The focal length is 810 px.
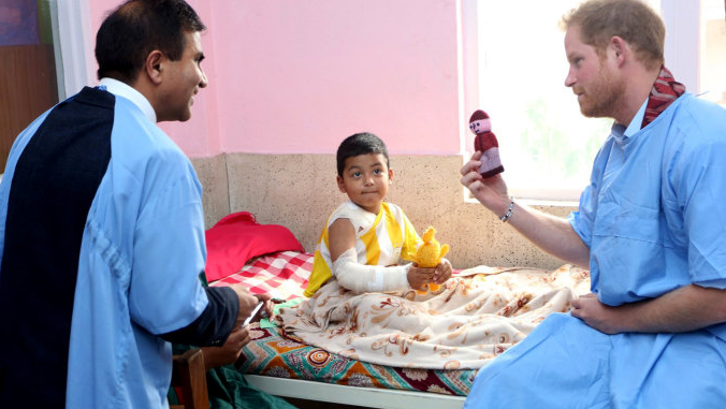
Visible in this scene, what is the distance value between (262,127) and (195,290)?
95.8 inches

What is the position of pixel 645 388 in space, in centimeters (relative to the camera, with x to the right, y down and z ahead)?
(68, 44, 192)

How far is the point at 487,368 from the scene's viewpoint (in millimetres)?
2159

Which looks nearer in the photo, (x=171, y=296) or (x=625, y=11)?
(x=171, y=296)

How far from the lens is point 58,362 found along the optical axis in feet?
5.54

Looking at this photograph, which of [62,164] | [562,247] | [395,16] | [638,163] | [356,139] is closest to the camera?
[62,164]

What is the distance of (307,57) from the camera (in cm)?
392

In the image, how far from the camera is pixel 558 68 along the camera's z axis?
3522 mm

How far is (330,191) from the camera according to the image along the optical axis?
393 cm

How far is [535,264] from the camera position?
356 centimetres

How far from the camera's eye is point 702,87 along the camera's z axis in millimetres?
3209

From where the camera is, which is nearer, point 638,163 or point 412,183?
point 638,163

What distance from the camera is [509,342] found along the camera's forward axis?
2568 mm

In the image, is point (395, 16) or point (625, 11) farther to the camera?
point (395, 16)

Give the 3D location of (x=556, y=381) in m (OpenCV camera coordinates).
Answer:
(0.50, 0.45, 2.06)

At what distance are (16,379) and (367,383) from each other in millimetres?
1200

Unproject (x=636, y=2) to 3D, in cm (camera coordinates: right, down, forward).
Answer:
(68, -51, 201)

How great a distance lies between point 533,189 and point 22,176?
2441mm

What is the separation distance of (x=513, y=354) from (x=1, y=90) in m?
2.18

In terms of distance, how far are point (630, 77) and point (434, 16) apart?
1.68 m

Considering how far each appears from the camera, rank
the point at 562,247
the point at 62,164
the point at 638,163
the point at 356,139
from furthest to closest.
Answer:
the point at 356,139, the point at 562,247, the point at 638,163, the point at 62,164

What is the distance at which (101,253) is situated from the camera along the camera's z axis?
5.38 feet

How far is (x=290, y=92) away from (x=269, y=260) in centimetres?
86
